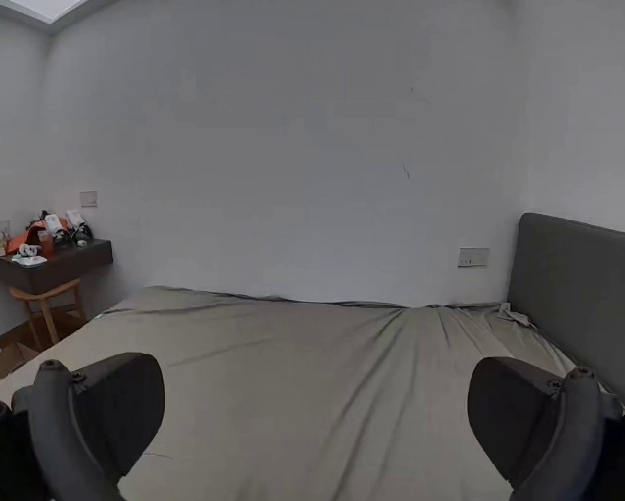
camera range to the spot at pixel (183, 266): 4.5 feet.
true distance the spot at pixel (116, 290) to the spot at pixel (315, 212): 4.5 feet.
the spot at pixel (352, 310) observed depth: 4.2 feet.
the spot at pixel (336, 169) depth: 3.9 feet.
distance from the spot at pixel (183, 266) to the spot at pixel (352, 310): 3.0 feet.
